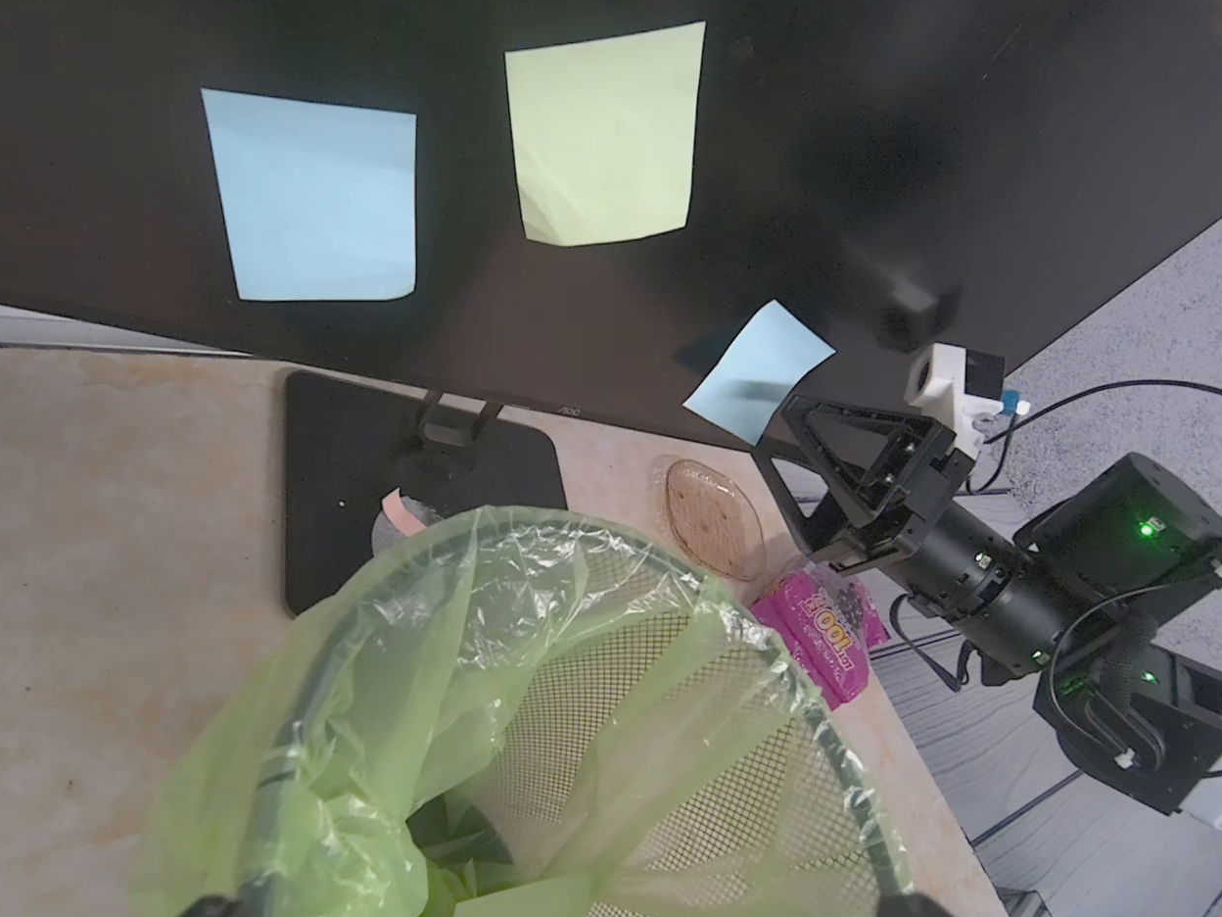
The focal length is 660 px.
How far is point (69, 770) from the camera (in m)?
0.341
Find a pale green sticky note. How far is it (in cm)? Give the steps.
Pixel: (601, 102)
Opposite edges: (514, 146), (694, 128)
Apparent size = √((694 - 514)² + (146 - 128)²) = 181 px
True size ≈ 7.4 cm
Depth = focal length · true size / apparent size = 660 · 7.4 / 181 = 27.0 cm
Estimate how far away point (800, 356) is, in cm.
40.1
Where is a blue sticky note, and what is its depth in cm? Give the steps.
Pixel: (314, 168)
Opposite edges: (307, 300), (308, 102)
Apparent size = √((308 - 307)² + (300 - 102)²) = 198 px
True size ≈ 8.1 cm
Depth = focal length · true size / apparent size = 660 · 8.1 / 198 = 27.0 cm
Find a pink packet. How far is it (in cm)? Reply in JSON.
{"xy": [823, 620], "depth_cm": 67.9}
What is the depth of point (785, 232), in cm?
32.7
